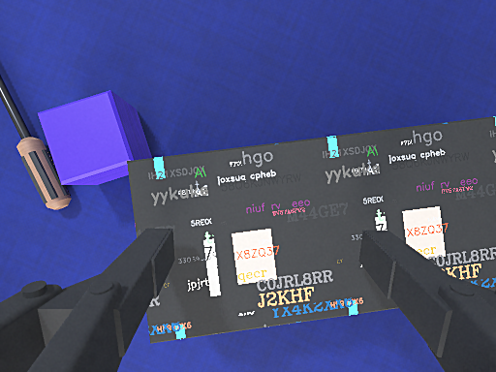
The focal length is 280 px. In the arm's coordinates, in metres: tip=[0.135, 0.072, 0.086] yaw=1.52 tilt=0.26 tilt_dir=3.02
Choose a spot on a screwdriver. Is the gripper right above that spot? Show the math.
Screwdriver: at (36, 158)
Going straight down, the gripper lands at: (265, 239)
Gap right in the picture ≈ -0.126 m
Gap up in the picture ≈ 0.036 m
Picture right, in the arm's axes = (cos(yaw), sin(yaw)) = (cos(1.52), sin(1.52)) = (0.051, 0.999)
Picture up, in the arm's axes = (-sin(yaw), cos(yaw)) = (-0.999, 0.051)
Move = gap right × picture right + gap up × picture up = -0.126 × (0.051, 0.999) + 0.036 × (-0.999, 0.051) = (-0.042, -0.124) m
Target = tip + move = (0.135, 0.072) + (-0.042, -0.124) = (0.093, -0.052) m
Distance to move = √((-0.042)² + (-0.124)²) = 0.131 m
Lined up (within 0.02 m)? 0.131 ≥ 0.02, so no
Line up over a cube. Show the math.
Cube: at (94, 139)
Going straight down, the gripper lands at: (265, 239)
Gap right in the picture ≈ -0.081 m
Gap up in the picture ≈ 0.044 m
Picture right, in the arm's axes = (cos(yaw), sin(yaw)) = (cos(1.52), sin(1.52)) = (0.051, 0.999)
Picture up, in the arm's axes = (-sin(yaw), cos(yaw)) = (-0.999, 0.051)
Move = gap right × picture right + gap up × picture up = -0.081 × (0.051, 0.999) + 0.044 × (-0.999, 0.051) = (-0.048, -0.079) m
Target = tip + move = (0.135, 0.072) + (-0.048, -0.079) = (0.087, -0.007) m
Distance to move = √((-0.048)² + (-0.079)²) = 0.092 m
Lined up to begin with (within 0.02 m)? 0.092 ≥ 0.02, so no
